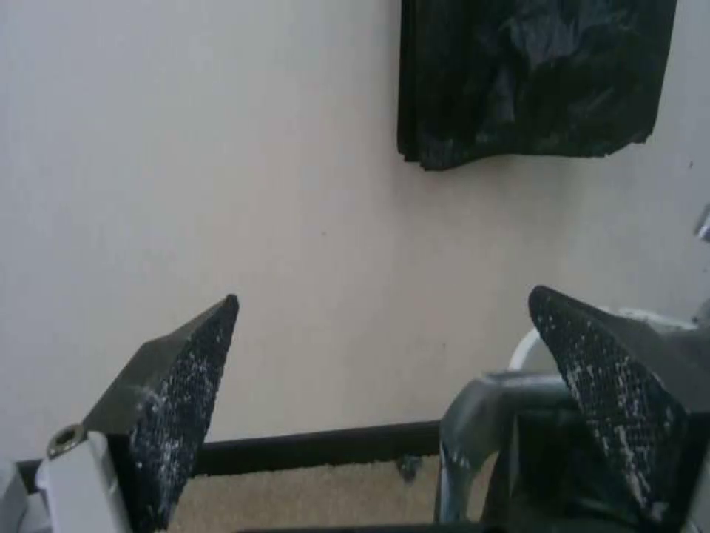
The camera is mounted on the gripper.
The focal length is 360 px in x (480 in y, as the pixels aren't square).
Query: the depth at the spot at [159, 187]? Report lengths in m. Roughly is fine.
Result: about 0.48 m
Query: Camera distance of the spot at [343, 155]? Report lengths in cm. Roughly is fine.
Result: about 48 cm
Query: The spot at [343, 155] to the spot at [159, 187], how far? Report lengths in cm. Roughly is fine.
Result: about 25 cm
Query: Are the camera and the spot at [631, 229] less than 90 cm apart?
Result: yep
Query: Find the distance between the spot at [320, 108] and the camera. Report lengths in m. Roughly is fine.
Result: about 0.46 m
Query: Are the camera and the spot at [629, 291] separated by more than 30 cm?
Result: yep
